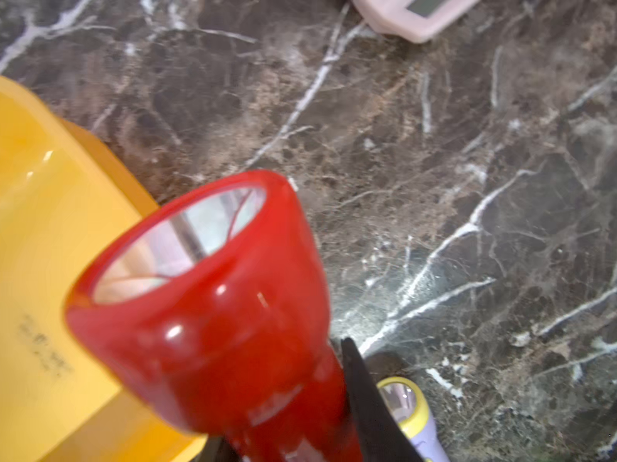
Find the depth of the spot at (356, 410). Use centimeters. 6.8 cm.
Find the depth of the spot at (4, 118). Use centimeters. 15.0 cm.
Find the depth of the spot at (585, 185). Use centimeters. 25.1 cm.
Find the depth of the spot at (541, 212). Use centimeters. 24.7 cm.
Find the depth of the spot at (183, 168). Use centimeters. 20.3 cm.
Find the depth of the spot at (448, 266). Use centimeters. 23.9 cm.
